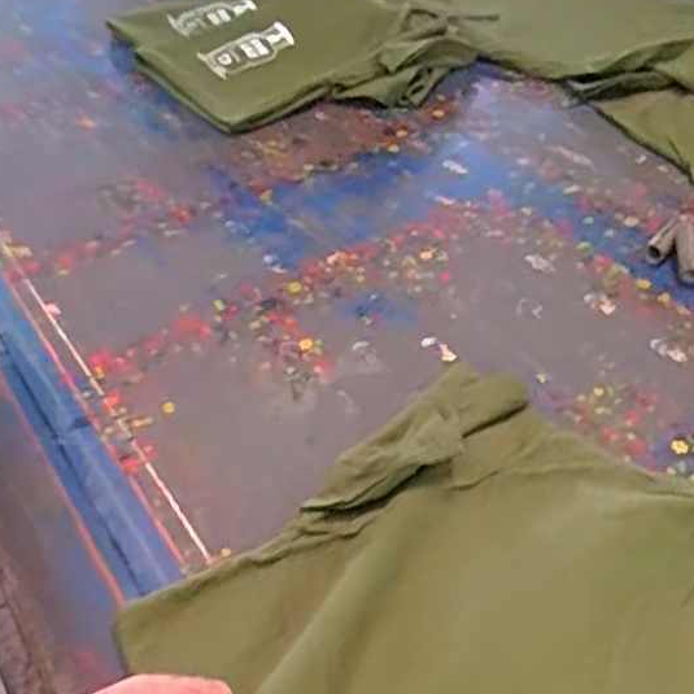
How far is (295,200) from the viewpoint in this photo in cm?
91.8

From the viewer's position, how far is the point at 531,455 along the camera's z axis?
653 mm

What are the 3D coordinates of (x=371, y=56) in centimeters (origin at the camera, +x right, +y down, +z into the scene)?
(3.0, -35.5, 108.4)

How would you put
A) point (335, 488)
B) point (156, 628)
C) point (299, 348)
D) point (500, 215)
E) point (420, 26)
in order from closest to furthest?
point (156, 628), point (335, 488), point (299, 348), point (500, 215), point (420, 26)

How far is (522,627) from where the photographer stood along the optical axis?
1.795ft

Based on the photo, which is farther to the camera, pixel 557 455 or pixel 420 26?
pixel 420 26

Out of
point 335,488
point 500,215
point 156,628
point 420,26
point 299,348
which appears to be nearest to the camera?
point 156,628

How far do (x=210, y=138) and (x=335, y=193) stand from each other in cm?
18.3

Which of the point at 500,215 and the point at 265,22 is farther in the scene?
the point at 265,22

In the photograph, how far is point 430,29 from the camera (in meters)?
1.127

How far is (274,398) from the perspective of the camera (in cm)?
71.7

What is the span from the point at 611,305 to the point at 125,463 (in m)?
0.434

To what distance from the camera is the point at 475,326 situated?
770 millimetres

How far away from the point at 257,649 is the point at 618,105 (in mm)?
748

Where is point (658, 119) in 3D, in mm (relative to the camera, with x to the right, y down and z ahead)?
(347, -253, 1001)

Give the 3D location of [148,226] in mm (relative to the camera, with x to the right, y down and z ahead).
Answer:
(-202, -123, 903)

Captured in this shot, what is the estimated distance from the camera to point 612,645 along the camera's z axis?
0.542 metres

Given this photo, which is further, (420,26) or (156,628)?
(420,26)

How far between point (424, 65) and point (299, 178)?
0.812 feet

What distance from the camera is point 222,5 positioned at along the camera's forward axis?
1.256 meters

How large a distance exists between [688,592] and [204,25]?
979 millimetres

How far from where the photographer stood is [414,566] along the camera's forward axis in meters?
0.581

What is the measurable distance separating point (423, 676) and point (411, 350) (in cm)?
29.2
